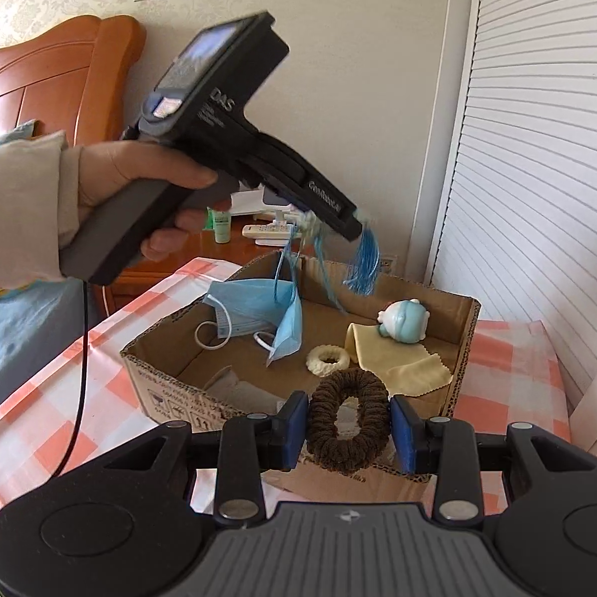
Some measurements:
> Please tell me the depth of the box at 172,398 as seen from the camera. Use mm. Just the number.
253
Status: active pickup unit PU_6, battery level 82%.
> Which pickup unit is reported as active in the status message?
The active pickup unit is PU_6.
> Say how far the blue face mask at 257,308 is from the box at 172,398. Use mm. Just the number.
145
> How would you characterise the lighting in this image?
Bright, indoor lighting
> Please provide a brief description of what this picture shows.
A gripper in the foreground holds a brown hair tie in front of an open cardboard box of small items on a checked tablecloth, while a hand holds another black gripper device above the box.
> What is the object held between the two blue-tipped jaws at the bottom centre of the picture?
A dark brown scrunchie
